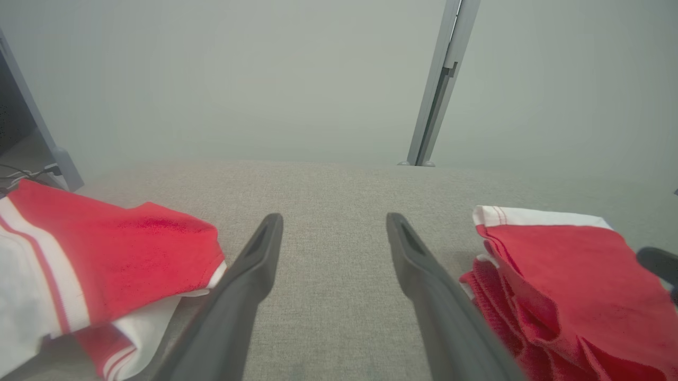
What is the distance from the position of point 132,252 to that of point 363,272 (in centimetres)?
17.3

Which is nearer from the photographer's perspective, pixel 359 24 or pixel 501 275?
pixel 501 275

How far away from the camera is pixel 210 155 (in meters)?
0.705

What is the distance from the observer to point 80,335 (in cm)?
15.1

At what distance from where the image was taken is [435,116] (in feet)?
2.260

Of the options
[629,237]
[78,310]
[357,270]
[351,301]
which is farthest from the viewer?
[629,237]

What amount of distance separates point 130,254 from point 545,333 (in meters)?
0.256

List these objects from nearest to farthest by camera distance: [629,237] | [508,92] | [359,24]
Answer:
[629,237] < [359,24] < [508,92]

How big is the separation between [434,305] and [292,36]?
635 millimetres

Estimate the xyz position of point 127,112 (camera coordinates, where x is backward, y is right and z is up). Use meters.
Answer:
(-0.625, -0.522, 0.221)

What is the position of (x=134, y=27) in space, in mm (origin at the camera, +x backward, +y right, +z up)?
(-524, -431, 369)

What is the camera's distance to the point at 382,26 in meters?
0.555

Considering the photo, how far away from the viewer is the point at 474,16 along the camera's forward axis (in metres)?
0.555

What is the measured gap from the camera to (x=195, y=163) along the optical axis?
40.2 cm

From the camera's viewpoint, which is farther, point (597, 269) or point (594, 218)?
point (594, 218)

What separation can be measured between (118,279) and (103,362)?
0.169ft

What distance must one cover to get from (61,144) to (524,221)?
1014 mm

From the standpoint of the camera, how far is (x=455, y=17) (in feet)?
1.824

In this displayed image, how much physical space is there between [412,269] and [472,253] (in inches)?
8.47

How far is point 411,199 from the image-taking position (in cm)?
33.9

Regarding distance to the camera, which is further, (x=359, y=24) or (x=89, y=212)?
(x=359, y=24)

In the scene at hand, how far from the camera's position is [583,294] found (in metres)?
0.161

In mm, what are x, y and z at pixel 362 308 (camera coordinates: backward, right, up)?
(-205, 18, -84)
